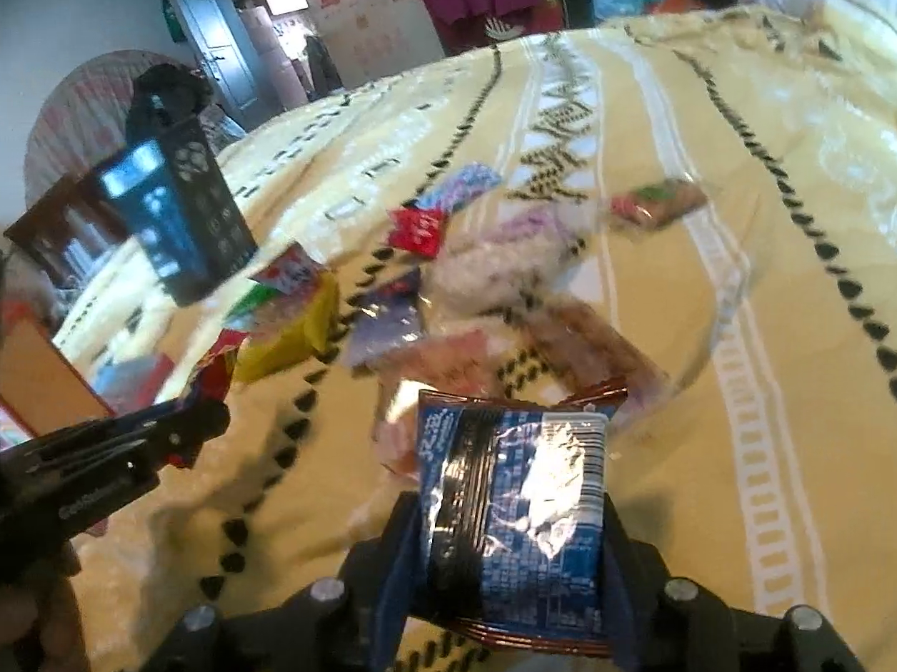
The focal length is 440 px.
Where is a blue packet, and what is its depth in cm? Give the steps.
Position in the image: (510, 481)
Edge pixels: (422, 513), (602, 523)
Apparent size = √((602 - 422)² + (523 - 513)²) = 180 px
True size ≈ 4.6 cm
Distance = focal length × true size / apparent size = 440 × 4.6 / 180 = 11.2 cm
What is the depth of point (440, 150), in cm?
44.2
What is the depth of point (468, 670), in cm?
12.4
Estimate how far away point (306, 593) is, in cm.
7.5
